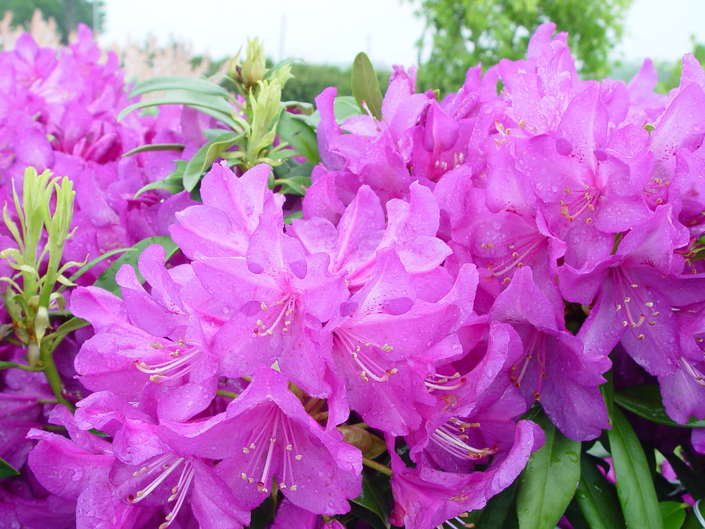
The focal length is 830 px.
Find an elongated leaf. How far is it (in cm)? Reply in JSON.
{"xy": [637, 494], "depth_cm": 34.8}
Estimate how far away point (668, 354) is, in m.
0.343
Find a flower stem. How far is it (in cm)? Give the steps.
Location: (54, 377)
Opposite edges: (42, 346), (72, 411)
Size in pixels = √((72 - 42)² + (411 - 346)²) = 72 px
True size ≈ 3.2 cm
Distance = focal length · true size / size in pixels = 830 · 3.2 / 72 = 36.9 cm
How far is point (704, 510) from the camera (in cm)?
36.7
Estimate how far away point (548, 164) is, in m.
0.327
